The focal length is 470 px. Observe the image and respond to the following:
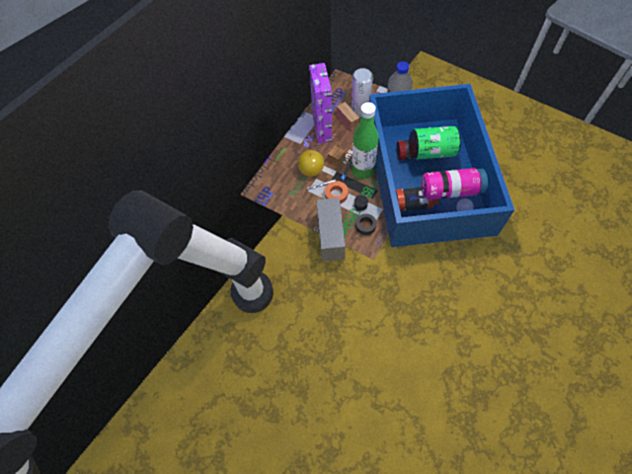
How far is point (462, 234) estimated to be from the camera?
3.607ft

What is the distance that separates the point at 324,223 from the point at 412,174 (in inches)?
11.72

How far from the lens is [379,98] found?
46.88 inches

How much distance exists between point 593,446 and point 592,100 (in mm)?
2068

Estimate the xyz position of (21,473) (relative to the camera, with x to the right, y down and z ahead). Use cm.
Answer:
(-38.3, 30.7, 60.6)

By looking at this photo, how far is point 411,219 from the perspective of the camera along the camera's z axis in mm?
1018

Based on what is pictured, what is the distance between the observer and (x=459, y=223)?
41.28 inches

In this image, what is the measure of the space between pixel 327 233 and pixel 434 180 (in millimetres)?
274

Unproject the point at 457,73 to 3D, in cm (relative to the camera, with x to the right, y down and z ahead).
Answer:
(41.8, -48.2, 137.6)

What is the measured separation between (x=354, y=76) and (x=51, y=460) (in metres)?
1.522

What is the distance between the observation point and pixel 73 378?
1384mm

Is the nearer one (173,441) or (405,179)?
(173,441)

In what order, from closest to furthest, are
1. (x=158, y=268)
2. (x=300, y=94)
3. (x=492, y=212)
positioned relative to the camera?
(x=492, y=212) < (x=158, y=268) < (x=300, y=94)

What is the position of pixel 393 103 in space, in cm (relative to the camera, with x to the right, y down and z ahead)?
(20.1, -34.8, 121.2)

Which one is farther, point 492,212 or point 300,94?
point 300,94

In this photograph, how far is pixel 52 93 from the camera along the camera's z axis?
2.838 ft

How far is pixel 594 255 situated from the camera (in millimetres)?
1092

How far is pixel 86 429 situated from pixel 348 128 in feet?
4.374

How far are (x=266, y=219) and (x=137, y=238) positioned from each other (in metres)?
1.378

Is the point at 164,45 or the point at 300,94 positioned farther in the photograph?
the point at 300,94

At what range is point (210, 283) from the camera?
1.831m

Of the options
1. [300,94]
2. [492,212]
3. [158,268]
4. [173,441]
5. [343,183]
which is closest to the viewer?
[173,441]

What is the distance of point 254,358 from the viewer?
101.2 centimetres
